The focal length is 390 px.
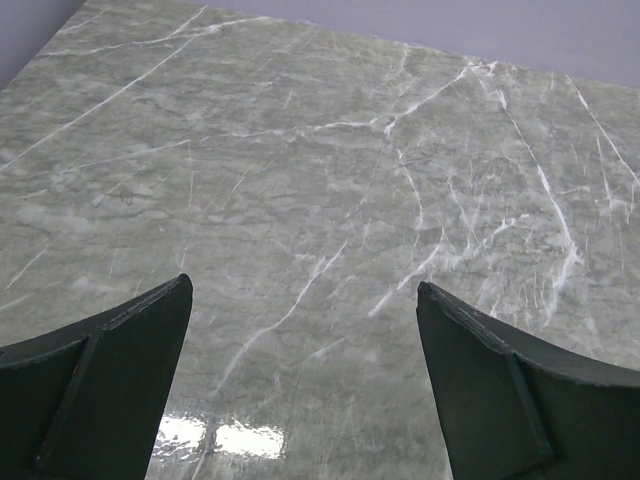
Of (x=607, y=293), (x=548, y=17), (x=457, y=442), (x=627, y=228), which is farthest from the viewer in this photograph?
(x=548, y=17)

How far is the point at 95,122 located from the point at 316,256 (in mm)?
210

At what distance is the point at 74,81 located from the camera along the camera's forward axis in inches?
13.12

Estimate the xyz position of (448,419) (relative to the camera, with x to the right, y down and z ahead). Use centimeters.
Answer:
(3.8, 5.2, 11.3)

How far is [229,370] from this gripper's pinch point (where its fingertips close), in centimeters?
9.8

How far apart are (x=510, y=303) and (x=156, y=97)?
0.326 metres

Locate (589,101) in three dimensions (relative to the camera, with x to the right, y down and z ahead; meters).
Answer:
(0.297, -0.155, 0.425)

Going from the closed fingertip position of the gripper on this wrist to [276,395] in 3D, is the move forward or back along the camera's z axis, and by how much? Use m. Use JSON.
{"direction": "forward", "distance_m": 0.065}

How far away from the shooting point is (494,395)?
8.4 cm

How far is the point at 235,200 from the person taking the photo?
0.936ft

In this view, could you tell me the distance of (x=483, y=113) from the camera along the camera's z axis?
38.6 cm

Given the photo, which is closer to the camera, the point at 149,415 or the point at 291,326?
the point at 149,415

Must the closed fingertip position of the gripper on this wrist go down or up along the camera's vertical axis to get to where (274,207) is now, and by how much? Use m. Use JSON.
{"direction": "up", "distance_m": 0.043}

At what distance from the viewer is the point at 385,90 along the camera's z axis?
0.385 meters

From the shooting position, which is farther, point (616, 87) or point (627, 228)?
point (616, 87)

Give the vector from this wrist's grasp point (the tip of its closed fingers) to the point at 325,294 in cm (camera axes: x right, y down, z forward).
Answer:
(1.0, 1.6, 10.4)

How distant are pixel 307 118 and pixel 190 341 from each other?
0.707 feet

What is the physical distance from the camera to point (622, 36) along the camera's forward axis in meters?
0.416

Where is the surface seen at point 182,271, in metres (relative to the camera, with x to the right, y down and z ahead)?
(-0.086, 0.018, 0.248)

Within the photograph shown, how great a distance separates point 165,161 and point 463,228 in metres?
0.233

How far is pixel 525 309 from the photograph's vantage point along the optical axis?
266 mm

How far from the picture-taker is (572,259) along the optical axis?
297 mm

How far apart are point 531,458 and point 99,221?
27.1 centimetres

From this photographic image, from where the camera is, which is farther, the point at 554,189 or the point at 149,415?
the point at 554,189

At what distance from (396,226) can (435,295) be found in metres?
0.167

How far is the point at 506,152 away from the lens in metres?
0.358

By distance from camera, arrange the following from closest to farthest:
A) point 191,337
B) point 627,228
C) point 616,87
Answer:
point 191,337
point 627,228
point 616,87
